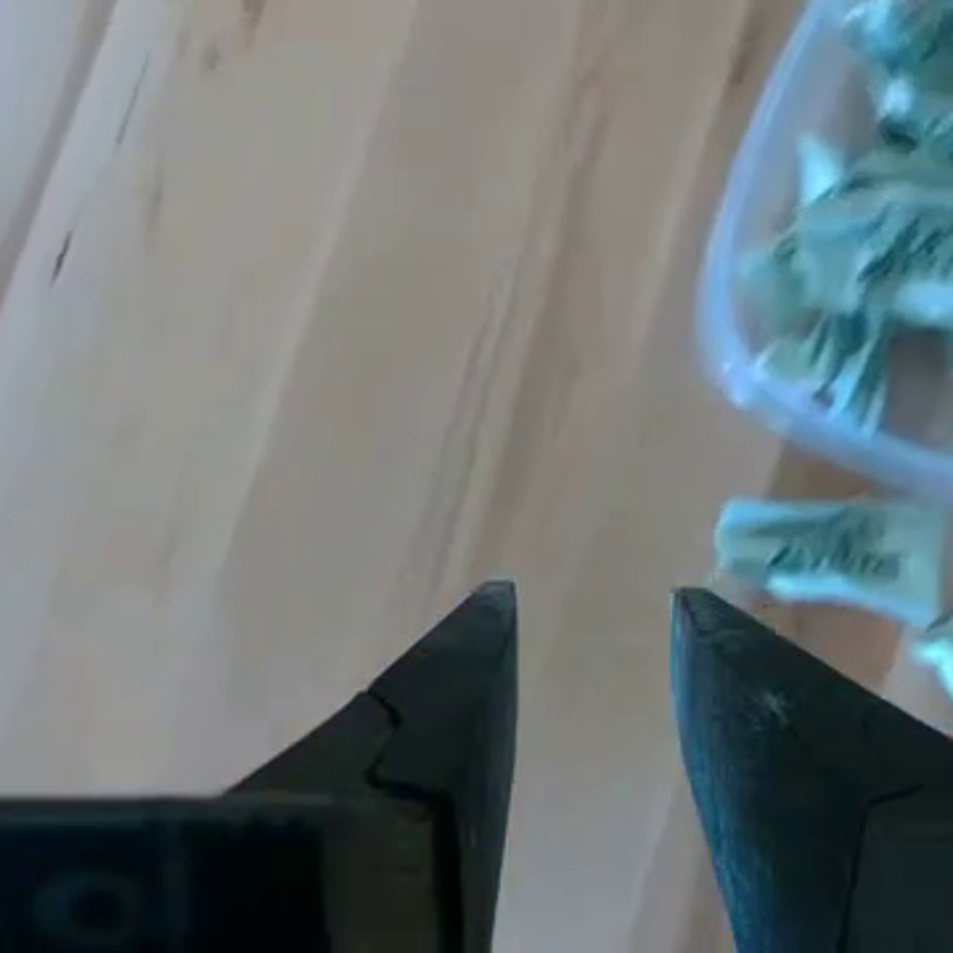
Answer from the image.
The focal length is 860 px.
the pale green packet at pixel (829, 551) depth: 0.22 m.
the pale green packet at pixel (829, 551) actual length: 0.06 m.
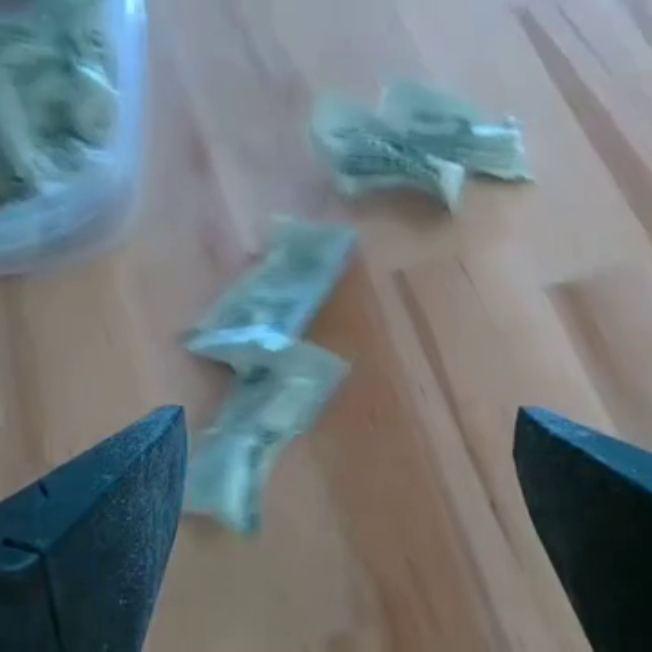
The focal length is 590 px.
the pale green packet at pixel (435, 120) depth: 0.20 m.
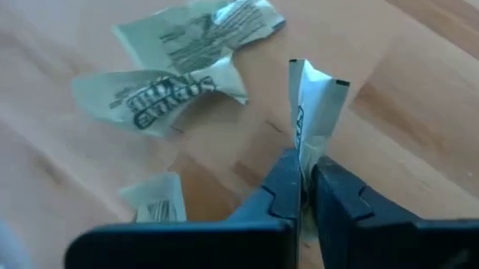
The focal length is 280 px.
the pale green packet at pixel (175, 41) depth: 0.10 m.
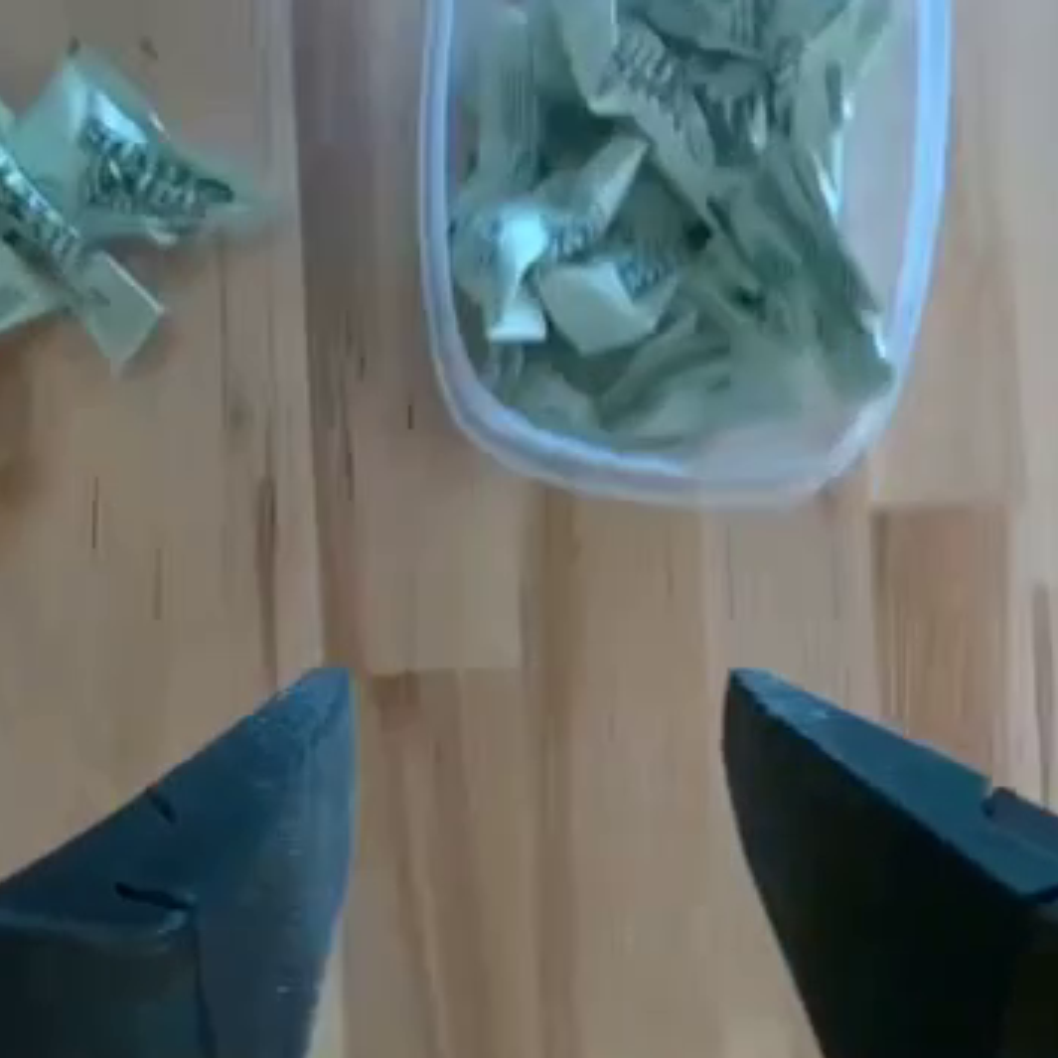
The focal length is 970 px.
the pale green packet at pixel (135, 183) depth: 0.19 m.
